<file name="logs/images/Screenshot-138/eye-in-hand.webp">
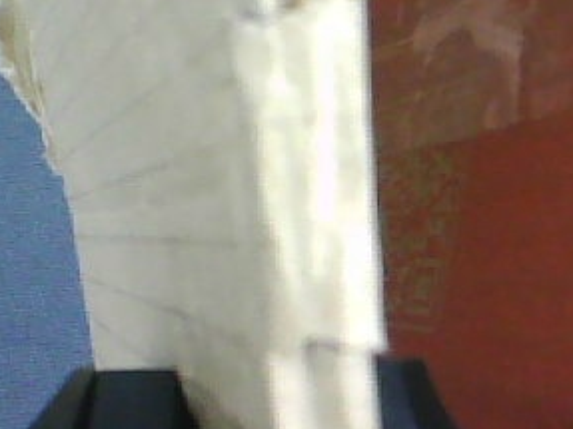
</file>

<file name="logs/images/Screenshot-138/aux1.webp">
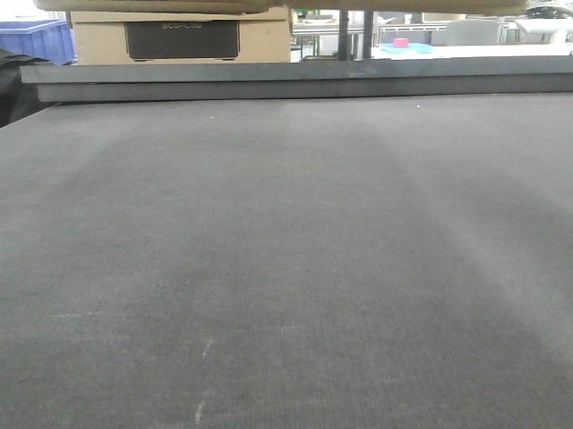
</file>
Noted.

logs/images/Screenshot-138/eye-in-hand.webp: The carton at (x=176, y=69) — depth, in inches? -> It's roughly 3.9in from the lens.
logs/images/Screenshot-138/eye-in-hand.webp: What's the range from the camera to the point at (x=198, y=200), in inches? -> I'd say 3.9in.
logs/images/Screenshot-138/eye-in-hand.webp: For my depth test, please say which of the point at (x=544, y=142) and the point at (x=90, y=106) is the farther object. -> The point at (x=544, y=142), I'd say.
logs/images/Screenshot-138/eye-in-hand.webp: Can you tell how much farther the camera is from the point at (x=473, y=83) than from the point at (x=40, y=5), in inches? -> Looks like 1.2in.
